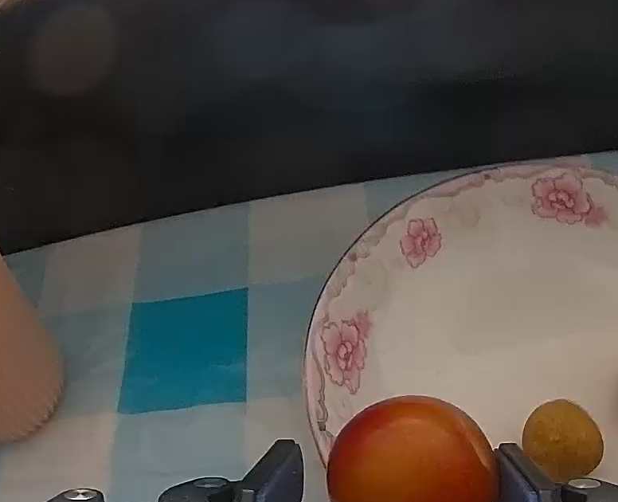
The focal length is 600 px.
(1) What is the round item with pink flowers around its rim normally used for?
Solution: Serving or holding food
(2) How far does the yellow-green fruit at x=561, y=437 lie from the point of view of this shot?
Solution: 16.4 cm.
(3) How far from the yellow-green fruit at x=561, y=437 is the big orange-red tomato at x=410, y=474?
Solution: 7.3 cm.
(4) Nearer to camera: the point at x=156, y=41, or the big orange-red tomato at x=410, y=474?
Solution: The big orange-red tomato at x=410, y=474.
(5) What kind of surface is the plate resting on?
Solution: It is resting on a blue and white checked tablecloth.
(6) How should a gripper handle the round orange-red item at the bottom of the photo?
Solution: Grip it gently around its sides so that it isn't squashed or bruised.
